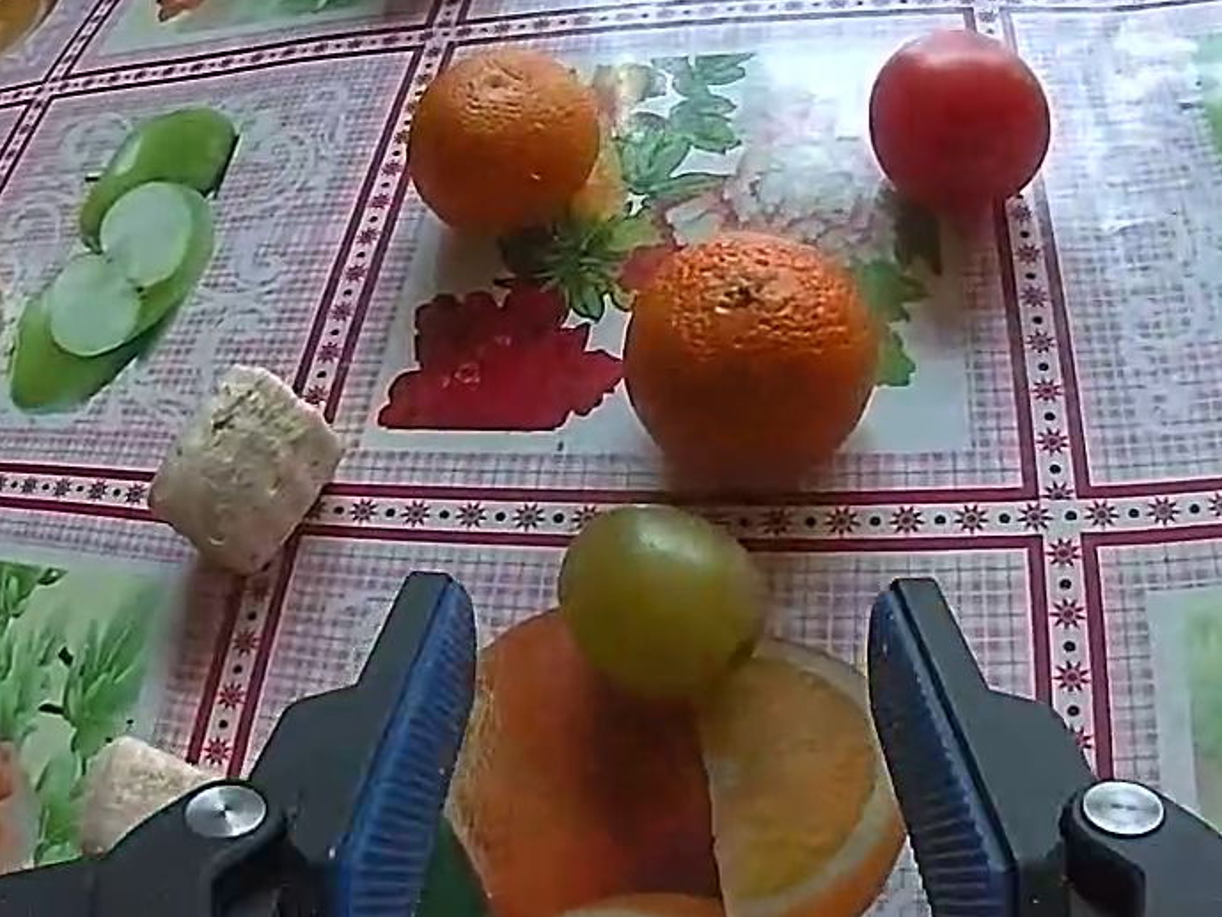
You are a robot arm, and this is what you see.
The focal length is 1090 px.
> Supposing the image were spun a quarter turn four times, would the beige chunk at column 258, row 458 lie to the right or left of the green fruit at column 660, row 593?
Left
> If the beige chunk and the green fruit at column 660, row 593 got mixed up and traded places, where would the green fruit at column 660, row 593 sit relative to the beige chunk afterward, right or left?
Left
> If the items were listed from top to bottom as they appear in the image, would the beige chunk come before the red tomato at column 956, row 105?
No
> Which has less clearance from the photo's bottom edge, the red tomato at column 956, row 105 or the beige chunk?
The beige chunk
